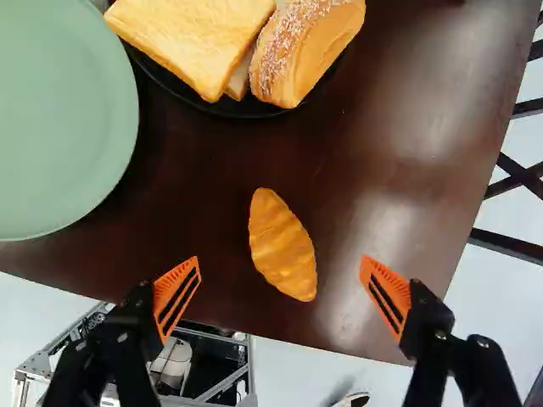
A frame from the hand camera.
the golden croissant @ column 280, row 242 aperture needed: 6.5 cm
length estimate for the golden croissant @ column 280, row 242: 10.8 cm
